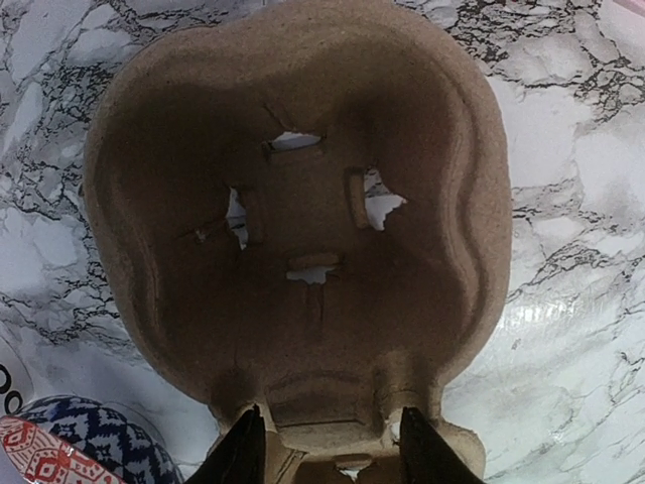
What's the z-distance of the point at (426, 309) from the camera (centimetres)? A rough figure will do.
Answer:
Around 9 centimetres
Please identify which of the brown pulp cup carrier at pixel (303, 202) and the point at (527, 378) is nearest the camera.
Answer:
The brown pulp cup carrier at pixel (303, 202)
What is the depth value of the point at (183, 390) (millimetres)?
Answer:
Around 86 millimetres
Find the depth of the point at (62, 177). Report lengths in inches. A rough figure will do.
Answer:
Around 5 inches
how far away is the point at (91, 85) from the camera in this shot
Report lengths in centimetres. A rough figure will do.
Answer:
Around 10 centimetres
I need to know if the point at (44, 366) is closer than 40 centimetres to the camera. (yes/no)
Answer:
Yes
